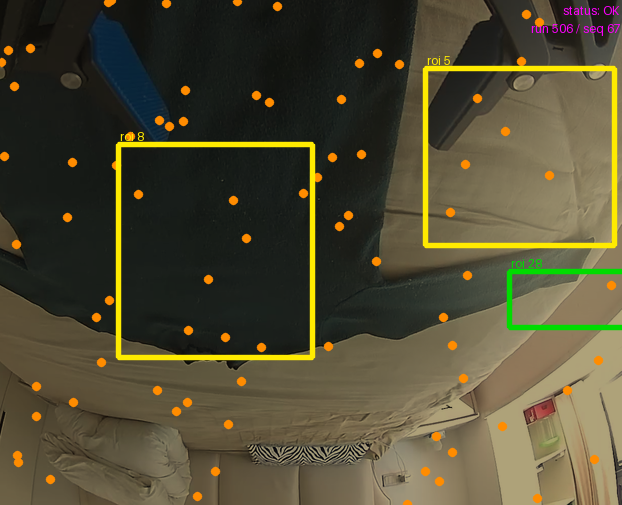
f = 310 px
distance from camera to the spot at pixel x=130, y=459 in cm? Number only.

88.4

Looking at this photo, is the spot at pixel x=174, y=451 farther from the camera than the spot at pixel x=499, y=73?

Yes.

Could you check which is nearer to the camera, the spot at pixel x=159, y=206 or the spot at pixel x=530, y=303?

spot at pixel x=159, y=206

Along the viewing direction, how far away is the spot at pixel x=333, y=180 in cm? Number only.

27.2

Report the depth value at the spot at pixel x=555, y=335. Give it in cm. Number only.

109.4

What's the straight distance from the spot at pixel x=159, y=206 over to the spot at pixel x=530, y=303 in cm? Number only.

59.7

